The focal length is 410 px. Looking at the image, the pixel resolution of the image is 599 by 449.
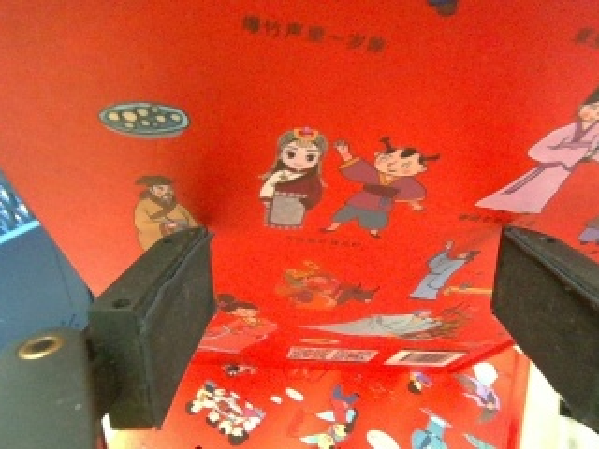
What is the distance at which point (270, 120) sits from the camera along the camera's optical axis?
0.070 m

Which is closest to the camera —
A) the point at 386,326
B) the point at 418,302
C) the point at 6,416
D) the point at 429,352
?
the point at 6,416

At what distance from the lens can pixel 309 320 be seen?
0.171 m

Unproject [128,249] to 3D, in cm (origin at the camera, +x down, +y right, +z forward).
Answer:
(0.7, -4.5, 10.8)

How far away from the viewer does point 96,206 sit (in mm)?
91

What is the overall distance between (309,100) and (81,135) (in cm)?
4.1

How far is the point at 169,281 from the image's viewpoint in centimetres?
7.5

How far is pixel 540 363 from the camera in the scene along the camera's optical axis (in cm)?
8.2

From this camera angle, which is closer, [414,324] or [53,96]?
[53,96]

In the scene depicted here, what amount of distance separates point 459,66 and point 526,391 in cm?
24.0

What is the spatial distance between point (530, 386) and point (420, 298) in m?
0.145

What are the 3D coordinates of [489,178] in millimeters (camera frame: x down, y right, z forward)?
(-9, 39, 81)

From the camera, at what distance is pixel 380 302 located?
0.156 meters

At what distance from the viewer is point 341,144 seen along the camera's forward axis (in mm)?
80

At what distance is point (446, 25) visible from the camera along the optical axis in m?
0.056

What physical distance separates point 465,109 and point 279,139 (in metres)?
0.034

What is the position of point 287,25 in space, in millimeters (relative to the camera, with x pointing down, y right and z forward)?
(-31, -2, 64)

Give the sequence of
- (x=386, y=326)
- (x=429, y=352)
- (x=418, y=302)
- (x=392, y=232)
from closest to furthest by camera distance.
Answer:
(x=392, y=232)
(x=418, y=302)
(x=386, y=326)
(x=429, y=352)

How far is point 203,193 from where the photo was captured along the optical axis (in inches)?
3.42

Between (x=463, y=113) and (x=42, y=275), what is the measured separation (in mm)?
214

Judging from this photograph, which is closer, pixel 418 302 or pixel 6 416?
pixel 6 416

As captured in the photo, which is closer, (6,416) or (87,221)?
(6,416)

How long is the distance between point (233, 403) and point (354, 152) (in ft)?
0.532
